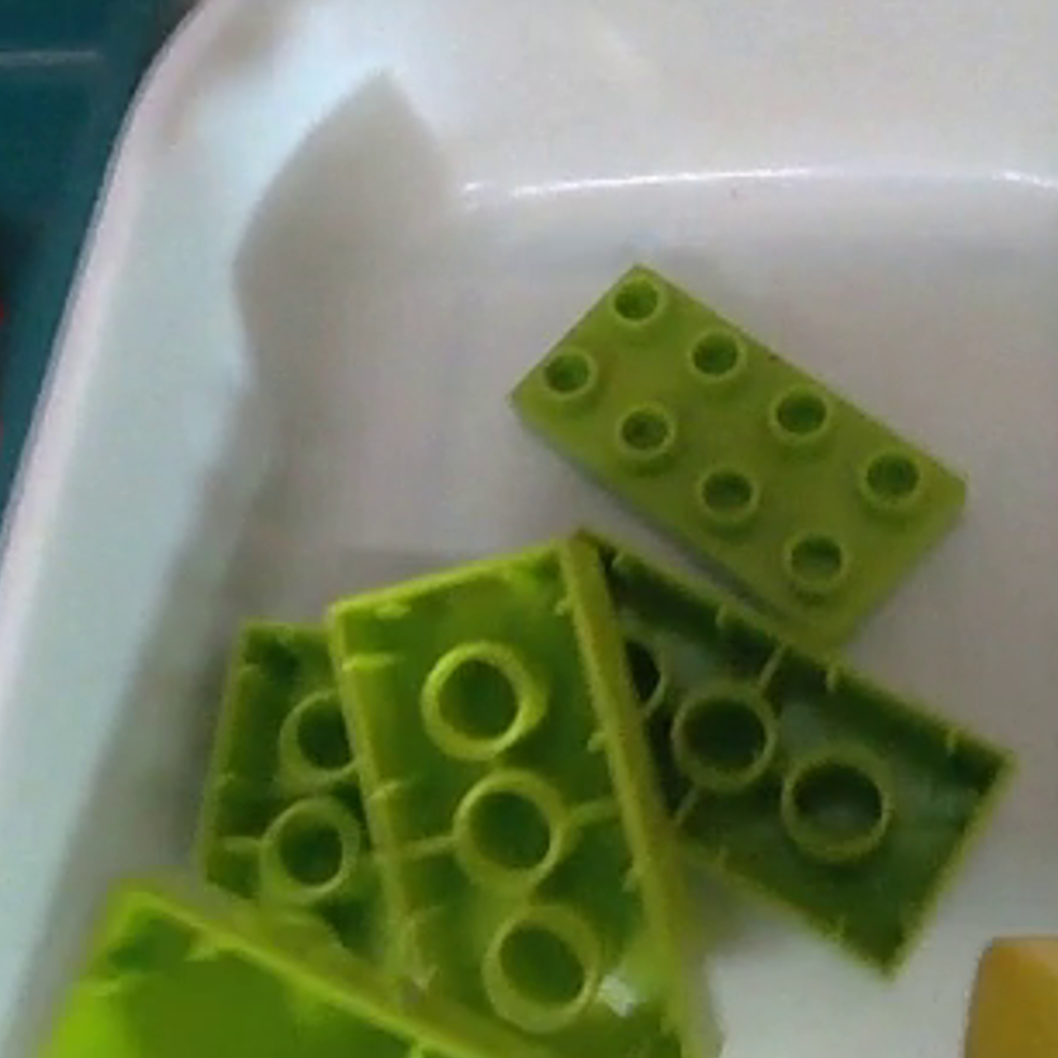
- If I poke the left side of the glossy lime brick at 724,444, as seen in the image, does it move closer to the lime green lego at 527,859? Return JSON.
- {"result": "no"}
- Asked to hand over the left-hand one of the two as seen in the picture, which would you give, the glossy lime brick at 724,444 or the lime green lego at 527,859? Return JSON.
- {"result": "the lime green lego"}
